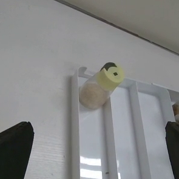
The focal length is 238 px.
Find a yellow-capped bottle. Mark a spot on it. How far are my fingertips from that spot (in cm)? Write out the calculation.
Where the fingertips would meet: pixel (98, 126), depth ≈ 14.9 cm
Yellow-capped bottle: pixel (105, 79), depth ≈ 44.6 cm
Ahead = object depth − fingertip depth = 44.6 − 14.9 = 29.7 cm
Right of the fingertips ≈ 0.1 cm
Down from the fingertips ≈ -5.6 cm
Straight-line distance = √(ahead² + right² + down²) = √(29.7² + 0.1² + (-5.6)²) = 30.2 cm
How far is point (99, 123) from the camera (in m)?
0.514
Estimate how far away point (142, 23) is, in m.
0.735
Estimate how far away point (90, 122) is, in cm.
50.5
